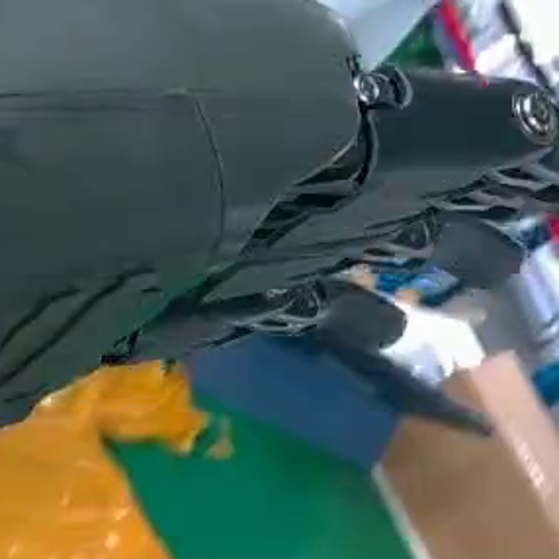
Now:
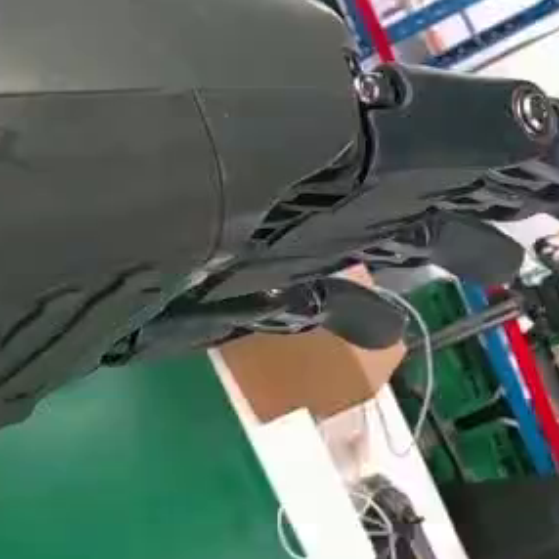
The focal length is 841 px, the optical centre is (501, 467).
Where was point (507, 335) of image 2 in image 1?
out of view
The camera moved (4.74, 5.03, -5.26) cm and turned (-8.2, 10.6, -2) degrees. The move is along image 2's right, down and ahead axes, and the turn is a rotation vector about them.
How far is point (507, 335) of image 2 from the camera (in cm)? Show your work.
Match in image 1: out of view, so can't triangulate
Depth ≈ 222.4 cm
